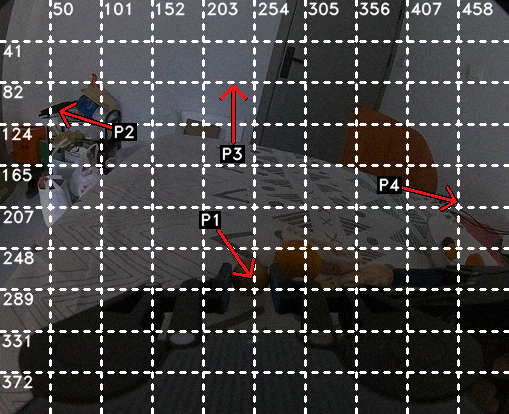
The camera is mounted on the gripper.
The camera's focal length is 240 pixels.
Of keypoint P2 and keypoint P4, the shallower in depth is keypoint P4.
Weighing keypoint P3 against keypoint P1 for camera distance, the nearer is keypoint P1.
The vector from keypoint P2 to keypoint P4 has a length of 2436 mm.
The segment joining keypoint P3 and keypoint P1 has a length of 1556 mm.
